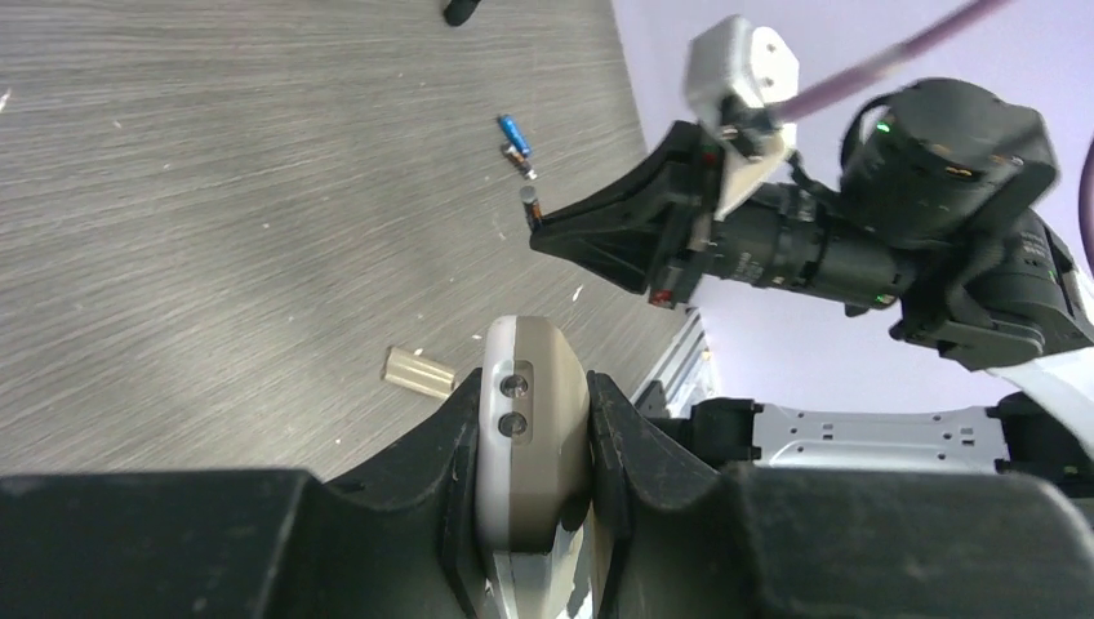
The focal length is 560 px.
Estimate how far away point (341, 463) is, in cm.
33.4
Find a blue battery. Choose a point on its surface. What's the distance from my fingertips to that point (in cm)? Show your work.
Where the fingertips would meet: at (534, 379), depth ≈ 14.9 cm
Blue battery: at (511, 129), depth ≈ 49.9 cm
Forward = object depth - fingertip depth = 49.9 - 14.9 = 35.0 cm
Right of the fingertips ≈ -2.9 cm
Down from the fingertips ≈ -18.1 cm
Distance = √(forward² + right² + down²) = √(35.0² + (-2.9)² + (-18.1)²) = 39.5 cm
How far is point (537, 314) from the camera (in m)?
0.519
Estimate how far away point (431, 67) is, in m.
0.433
